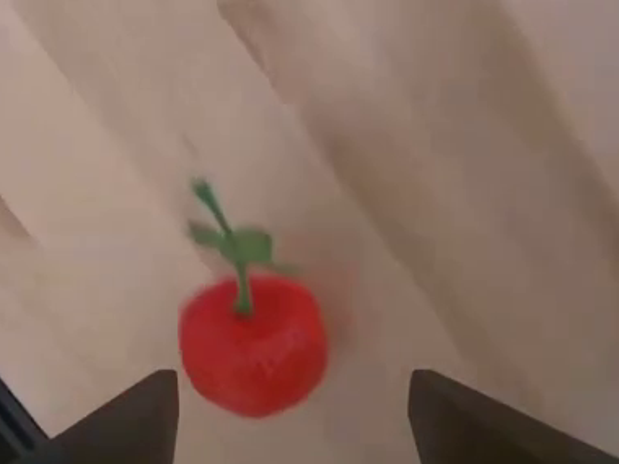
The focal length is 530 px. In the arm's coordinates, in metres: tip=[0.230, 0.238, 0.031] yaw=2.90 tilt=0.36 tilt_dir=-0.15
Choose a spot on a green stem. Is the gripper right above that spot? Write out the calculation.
Green stem: at (243, 290)
Spot straight below the gripper: (351, 293)
Gap right in the picture ≈ -0.024 m
Gap up in the picture ≈ 0.009 m
Picture right, in the arm's axes = (cos(yaw), sin(yaw)) = (cos(2.90), sin(2.90)) = (-0.971, 0.239)
Picture up, in the arm's axes = (-sin(yaw), cos(yaw)) = (-0.239, -0.971)
Move = gap right * picture right + gap up * picture up = -0.024 * (-0.971, 0.239) + 0.009 * (-0.239, -0.971) = (0.021, -0.014) m
Goal = tip + move = (0.230, 0.238) + (0.021, -0.014) = (0.251, 0.224) m
Length of the move = sqrt(0.021^2 + (-0.014)^2) = 0.025 m
Lined up (within 0.02 m)? 0.025 >= 0.02, so no
